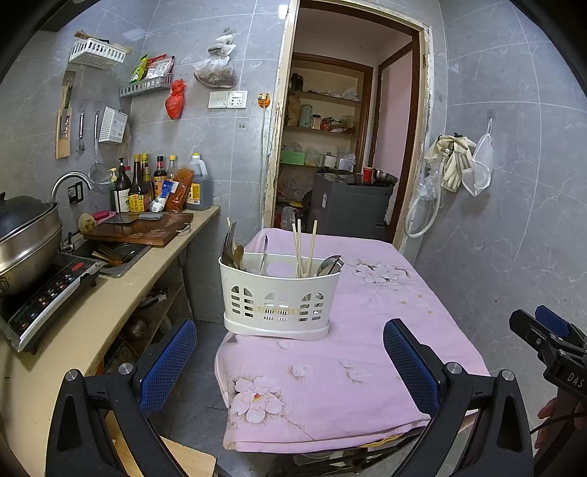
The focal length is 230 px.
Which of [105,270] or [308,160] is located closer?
[105,270]

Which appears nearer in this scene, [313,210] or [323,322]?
[323,322]

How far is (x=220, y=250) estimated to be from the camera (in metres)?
1.116

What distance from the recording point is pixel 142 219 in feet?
2.281

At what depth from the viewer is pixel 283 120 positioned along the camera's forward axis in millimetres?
881

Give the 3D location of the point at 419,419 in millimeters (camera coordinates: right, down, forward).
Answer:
(171, 217, 203)

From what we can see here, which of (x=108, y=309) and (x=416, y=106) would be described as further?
(x=416, y=106)

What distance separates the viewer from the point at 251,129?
863mm

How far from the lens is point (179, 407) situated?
0.763m

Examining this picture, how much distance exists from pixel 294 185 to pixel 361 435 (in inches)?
84.75

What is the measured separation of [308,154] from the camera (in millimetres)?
2106

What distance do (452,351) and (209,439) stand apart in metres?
0.936

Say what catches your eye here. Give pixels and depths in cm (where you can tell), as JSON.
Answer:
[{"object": "doorway", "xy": [341, 147], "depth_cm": 211.7}, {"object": "pink flowered cloth", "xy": [367, 323], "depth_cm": 41.5}, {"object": "white slotted utensil caddy", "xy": [279, 297], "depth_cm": 32.6}, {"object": "kitchen counter", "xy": [92, 312]}, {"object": "ladle", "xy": [330, 265], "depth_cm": 33.5}, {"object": "wooden cutting board", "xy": [143, 229], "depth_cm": 62.1}]

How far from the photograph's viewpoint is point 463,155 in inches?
25.66

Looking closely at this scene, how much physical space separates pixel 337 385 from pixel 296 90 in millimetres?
2341

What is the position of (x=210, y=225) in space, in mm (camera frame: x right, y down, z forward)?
(-393, -148, 1055)

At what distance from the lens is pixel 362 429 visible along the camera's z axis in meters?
0.203

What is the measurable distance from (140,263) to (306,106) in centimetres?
210.7
